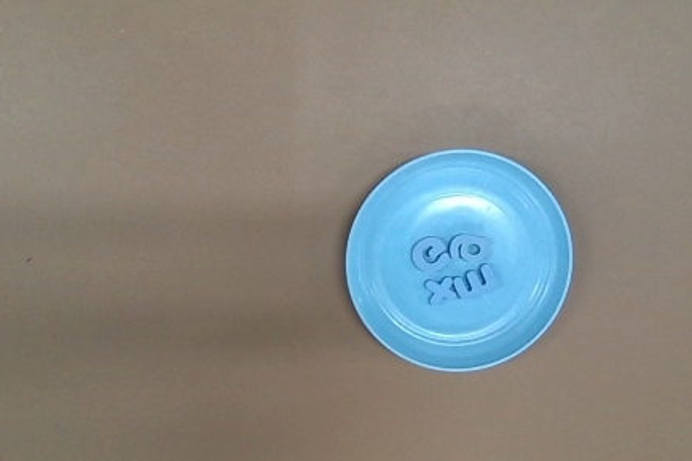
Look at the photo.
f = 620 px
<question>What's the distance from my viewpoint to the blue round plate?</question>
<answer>55.2cm or so.</answer>
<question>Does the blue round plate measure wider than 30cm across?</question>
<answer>No.</answer>
